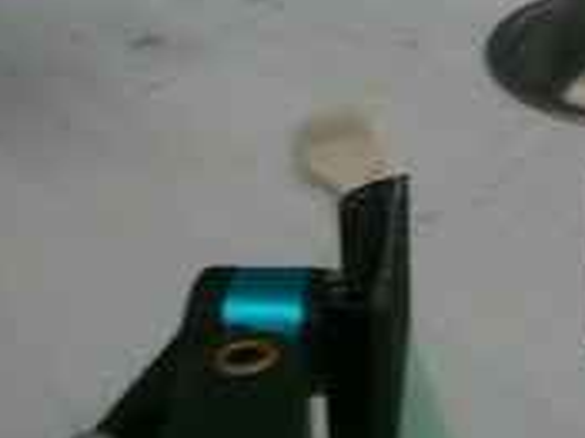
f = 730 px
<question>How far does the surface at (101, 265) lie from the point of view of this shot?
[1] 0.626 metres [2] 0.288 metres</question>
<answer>2</answer>
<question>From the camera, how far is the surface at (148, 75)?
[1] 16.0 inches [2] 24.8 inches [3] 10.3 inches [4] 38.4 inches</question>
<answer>1</answer>
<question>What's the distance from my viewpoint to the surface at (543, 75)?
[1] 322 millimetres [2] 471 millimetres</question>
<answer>1</answer>
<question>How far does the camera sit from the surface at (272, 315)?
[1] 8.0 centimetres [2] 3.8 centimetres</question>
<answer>1</answer>
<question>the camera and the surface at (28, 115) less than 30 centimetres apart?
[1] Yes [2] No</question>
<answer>2</answer>
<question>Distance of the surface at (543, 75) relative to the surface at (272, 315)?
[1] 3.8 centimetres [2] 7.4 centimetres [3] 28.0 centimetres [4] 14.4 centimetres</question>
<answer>3</answer>
